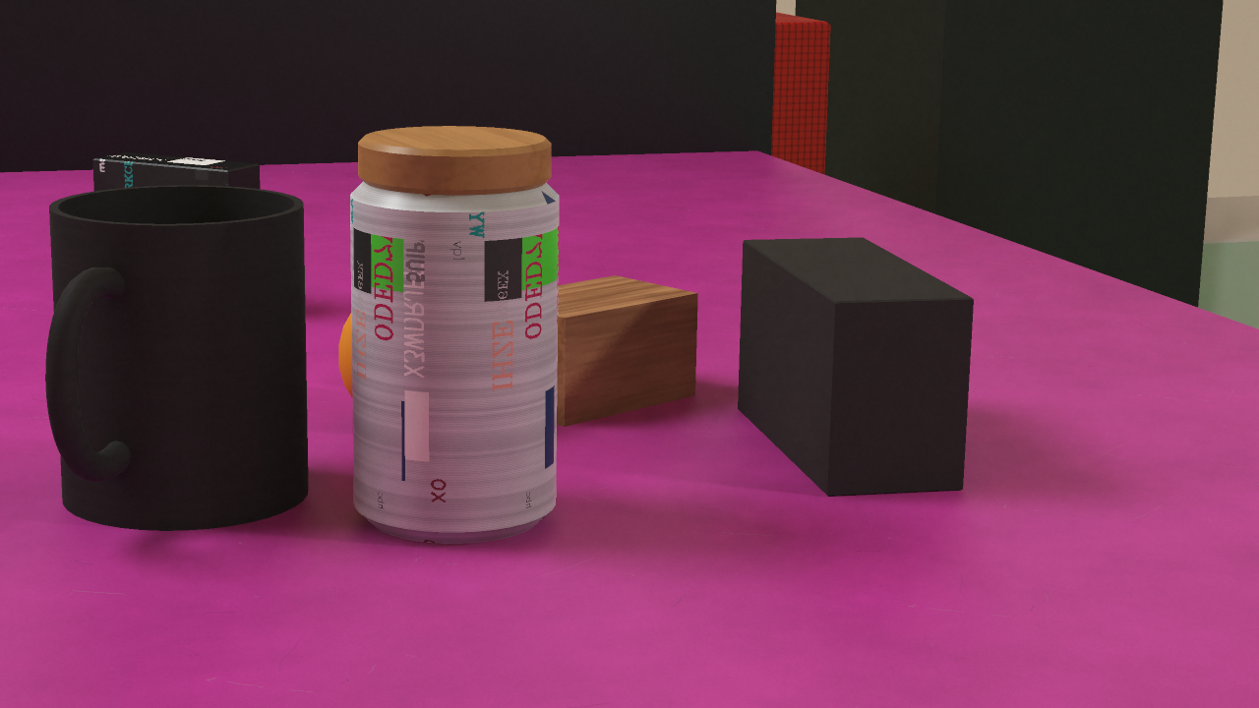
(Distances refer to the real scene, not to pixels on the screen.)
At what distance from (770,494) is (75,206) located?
0.275m

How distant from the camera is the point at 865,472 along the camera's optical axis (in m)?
0.786

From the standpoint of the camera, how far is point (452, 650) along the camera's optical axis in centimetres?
62.8

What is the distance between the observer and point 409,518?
2.358 ft

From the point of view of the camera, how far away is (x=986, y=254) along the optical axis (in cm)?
128.0

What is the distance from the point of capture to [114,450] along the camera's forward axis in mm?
722

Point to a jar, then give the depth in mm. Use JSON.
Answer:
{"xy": [454, 332], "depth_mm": 702}

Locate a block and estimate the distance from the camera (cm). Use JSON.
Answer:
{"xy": [623, 347], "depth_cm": 89.2}

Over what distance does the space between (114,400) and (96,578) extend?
0.070 m

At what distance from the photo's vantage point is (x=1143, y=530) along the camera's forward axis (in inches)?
29.66

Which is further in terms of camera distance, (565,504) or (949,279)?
(949,279)

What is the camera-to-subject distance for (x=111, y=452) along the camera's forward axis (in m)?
0.720

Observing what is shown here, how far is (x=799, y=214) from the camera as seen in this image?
1409 millimetres

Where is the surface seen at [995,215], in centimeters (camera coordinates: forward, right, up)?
(309.1, 53.6, 20.2)

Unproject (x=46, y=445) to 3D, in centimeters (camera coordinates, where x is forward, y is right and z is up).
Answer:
(83.3, -23.0, -3.6)

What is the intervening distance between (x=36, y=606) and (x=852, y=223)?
0.809 metres

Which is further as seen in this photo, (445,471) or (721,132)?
(721,132)

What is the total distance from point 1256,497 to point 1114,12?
7.860ft
